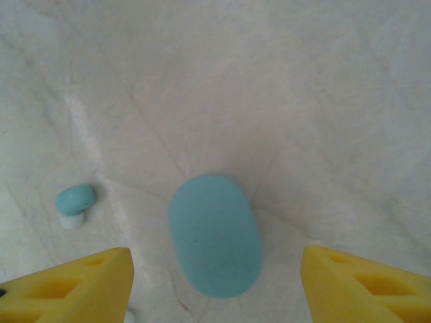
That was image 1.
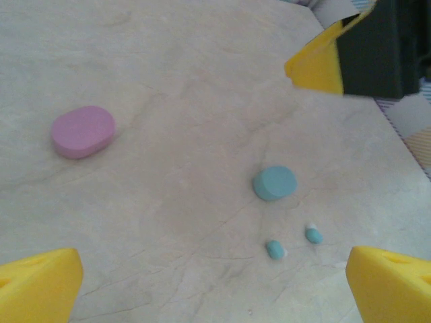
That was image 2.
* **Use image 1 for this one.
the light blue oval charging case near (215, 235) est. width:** 4.1 centimeters
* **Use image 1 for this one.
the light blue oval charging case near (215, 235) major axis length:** 5.8 centimeters
